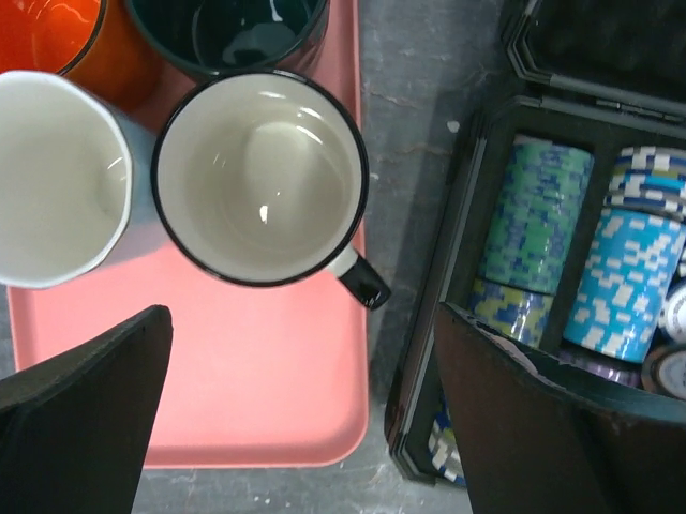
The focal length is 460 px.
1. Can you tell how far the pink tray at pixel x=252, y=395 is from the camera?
Somewhere near 0.291 m.
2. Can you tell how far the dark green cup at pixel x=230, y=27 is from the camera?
Somewhere near 0.267 m.
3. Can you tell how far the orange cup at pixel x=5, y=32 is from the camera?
Somewhere near 0.239 m.
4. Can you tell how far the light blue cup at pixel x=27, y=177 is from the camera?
Somewhere near 0.198 m.
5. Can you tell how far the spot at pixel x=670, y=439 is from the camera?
Somewhere near 0.056 m.
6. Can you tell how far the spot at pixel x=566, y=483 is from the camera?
Somewhere near 0.076 m.
